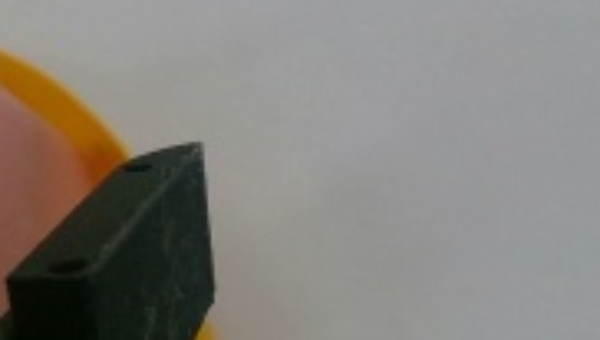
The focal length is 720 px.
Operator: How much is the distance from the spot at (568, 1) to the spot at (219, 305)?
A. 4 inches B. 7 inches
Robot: B
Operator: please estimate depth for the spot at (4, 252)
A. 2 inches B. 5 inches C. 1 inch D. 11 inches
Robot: B
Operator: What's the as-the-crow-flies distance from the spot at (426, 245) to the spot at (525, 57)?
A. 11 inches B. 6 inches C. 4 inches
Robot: C
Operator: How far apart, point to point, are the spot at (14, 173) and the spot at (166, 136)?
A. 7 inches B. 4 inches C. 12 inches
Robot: B
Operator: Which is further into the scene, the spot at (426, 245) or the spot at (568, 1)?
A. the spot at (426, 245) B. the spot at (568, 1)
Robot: B
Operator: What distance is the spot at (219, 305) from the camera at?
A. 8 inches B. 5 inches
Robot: A
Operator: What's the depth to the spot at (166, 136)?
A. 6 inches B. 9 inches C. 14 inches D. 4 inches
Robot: B
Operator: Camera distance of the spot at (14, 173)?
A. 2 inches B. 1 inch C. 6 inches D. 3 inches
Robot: C
